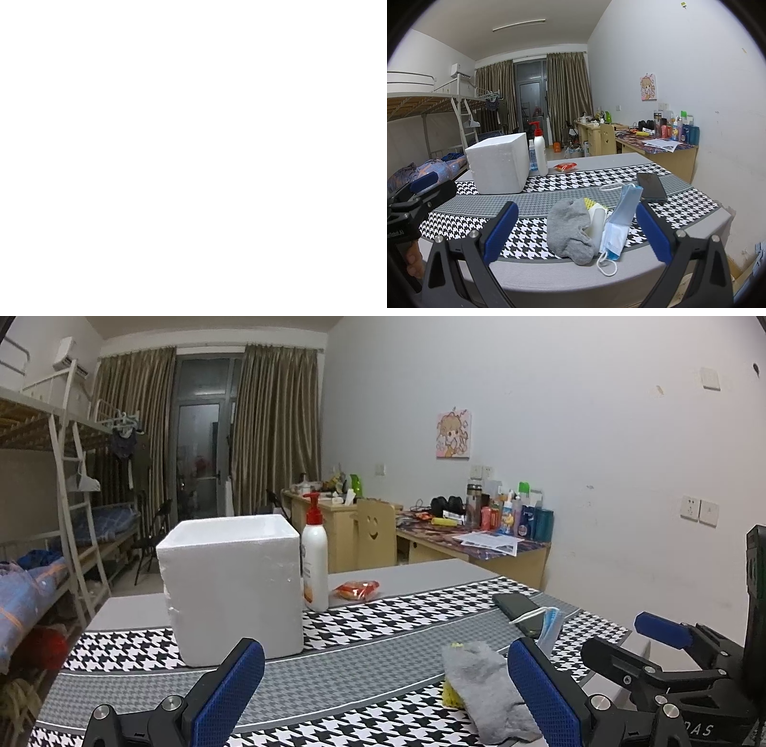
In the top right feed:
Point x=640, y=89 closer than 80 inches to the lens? Yes
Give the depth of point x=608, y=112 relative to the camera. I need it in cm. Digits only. 265.5
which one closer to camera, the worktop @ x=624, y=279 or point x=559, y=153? worktop @ x=624, y=279
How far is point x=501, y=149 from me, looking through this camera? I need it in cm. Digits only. 36.6
